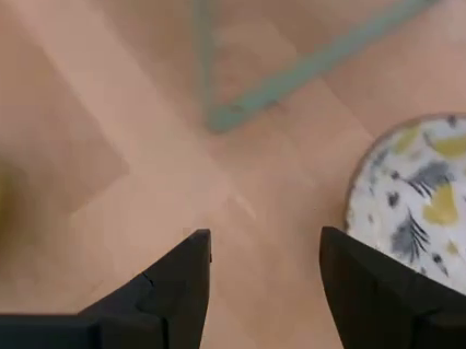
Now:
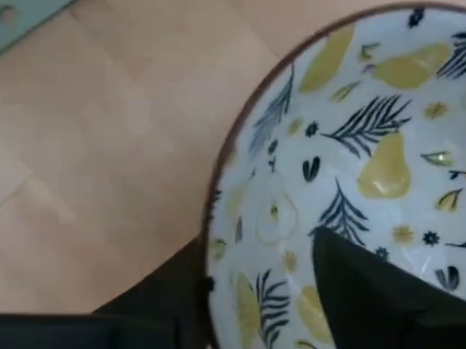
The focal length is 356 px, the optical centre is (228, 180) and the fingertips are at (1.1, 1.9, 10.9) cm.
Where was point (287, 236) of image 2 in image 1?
[378, 237]
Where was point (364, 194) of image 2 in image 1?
[426, 219]
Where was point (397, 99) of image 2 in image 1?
[446, 162]
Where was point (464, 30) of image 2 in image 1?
out of view
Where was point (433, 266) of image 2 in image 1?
out of view
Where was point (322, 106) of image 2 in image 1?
[401, 163]
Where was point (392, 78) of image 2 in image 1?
[442, 150]
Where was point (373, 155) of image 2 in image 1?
[432, 196]
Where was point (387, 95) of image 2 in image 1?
[440, 160]
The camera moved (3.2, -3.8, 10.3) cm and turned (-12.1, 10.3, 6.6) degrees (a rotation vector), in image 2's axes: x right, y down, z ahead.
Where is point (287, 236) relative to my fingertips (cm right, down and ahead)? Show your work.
Match in image 1: (378, 237)
Lens distortion: small
Corrected for the turn = (378, 237) rotated by (12.1, -10.3, -6.6) degrees = (307, 147)
Disparity in y = 147 − 236 = -89 px
Pixels from centre = 147 − 180 = -33 px
Depth = (focal length × move down − pixels from centre × move ahead) / disparity = (356 × (-3.8) − (-33) × 10.3) / (-89) = (-1352.8 − (-339.9)) / (-89) = -1012.9 / (-89) = 11.4 cm
Right of the camera = (x − centre x) × depth / focal length = (287 − 228) × 11.4 / 356 = 1.9 cm
Down from the camera = (y − centre y) × depth / focal length = (236 − 180) × 11.4 / 356 = 1.8 cm
From the fingertips = (right, down, depth) − fingertips = (1.9, 1.8, 11.4) − (1.1, 1.9, 10.9) = (0.8, -0.1, 0.5) cm
Would closing now pinch that exact spot? yes
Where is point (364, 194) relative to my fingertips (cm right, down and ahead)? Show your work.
Match in image 1: (426, 219)
Lens distortion: small
Corrected for the turn = (426, 219) rotated by (12.1, -10.3, -6.6) degrees = (349, 126)
Disparity in y = 126 − 194 = -68 px
Pixels from centre = 126 − 180 = -54 px
Depth = (focal length × move down − pixels from centre × move ahead) / disparity = (356 × (-3.8) − (-54) × 10.3) / (-68) = (-1352.8 − (-556.2)) / (-68) = -796.6 / (-68) = 11.7 cm
Right of the camera = (x − centre x) × depth / focal length = (364 − 228) × 11.7 / 356 = 4.5 cm
Down from the camera = (y − centre y) × depth / focal length = (194 − 180) × 11.7 / 356 = 0.5 cm
From the fingertips = (right, down, depth) − fingertips = (4.5, 0.5, 11.7) − (1.1, 1.9, 10.9) = (3.4, -1.4, 0.8) cm
Would closing now pinch that exact spot? maybe
